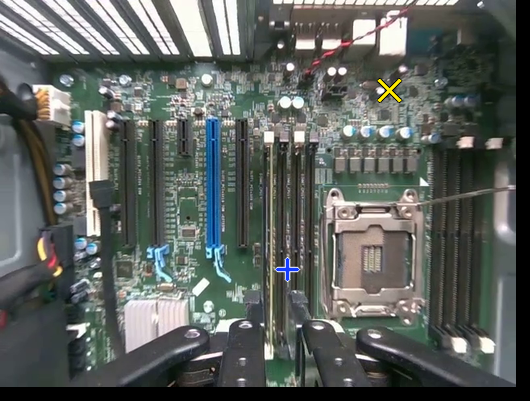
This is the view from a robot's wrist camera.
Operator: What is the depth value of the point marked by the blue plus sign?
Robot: 231 mm
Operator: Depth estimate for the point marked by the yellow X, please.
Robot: 230 mm
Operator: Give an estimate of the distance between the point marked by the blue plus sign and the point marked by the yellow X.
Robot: 150 mm
